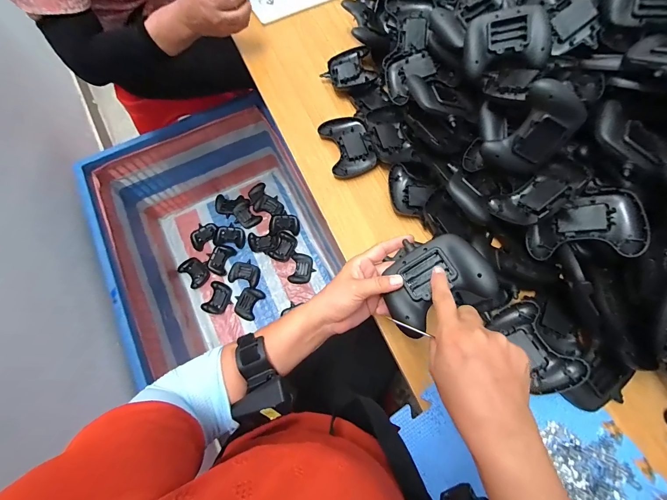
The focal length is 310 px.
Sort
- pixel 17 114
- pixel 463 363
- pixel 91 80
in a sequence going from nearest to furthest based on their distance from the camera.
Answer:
pixel 463 363 < pixel 91 80 < pixel 17 114

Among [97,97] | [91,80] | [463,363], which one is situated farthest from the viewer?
[97,97]

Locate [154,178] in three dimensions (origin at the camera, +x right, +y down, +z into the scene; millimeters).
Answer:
(-644, -256, 1108)

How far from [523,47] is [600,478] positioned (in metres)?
0.614

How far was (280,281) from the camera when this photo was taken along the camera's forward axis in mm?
1226

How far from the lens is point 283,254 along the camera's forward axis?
4.133ft

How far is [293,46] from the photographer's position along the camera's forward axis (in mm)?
679

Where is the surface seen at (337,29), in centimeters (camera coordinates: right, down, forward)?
(0.8, -49.1, 68.4)

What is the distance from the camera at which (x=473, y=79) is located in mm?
484

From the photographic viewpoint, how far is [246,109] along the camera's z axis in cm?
104.8

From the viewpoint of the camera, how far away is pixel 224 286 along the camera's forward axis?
4.001 feet

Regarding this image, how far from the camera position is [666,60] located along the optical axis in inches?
14.53

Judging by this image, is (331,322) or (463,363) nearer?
(463,363)

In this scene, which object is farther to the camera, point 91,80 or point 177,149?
point 177,149

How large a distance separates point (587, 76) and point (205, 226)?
4.076 ft

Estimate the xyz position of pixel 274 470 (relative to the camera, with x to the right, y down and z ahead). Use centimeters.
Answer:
(-4.5, 16.5, 23.1)

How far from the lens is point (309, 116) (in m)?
0.616

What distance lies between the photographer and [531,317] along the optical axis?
0.455 metres

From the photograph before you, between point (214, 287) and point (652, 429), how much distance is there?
1209mm

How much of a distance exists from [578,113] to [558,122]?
2.7cm

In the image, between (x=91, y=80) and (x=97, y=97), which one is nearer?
(x=91, y=80)

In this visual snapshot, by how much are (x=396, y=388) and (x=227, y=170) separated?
3.429ft

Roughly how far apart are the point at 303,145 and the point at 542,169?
15.62 inches
